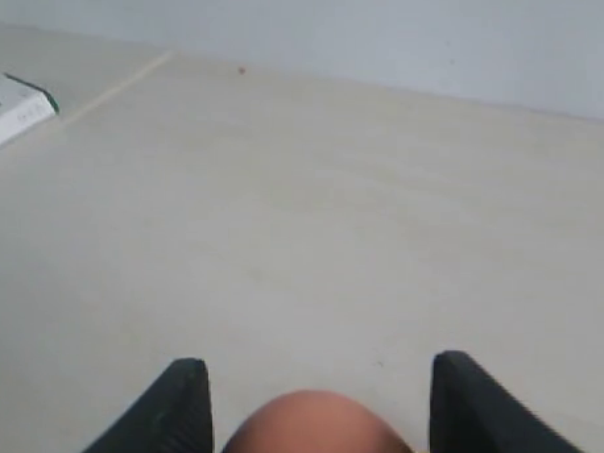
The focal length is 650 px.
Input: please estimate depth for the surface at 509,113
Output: 456 mm.
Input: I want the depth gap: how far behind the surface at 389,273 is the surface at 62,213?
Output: 145 mm.
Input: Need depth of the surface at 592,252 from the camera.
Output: 343 mm.
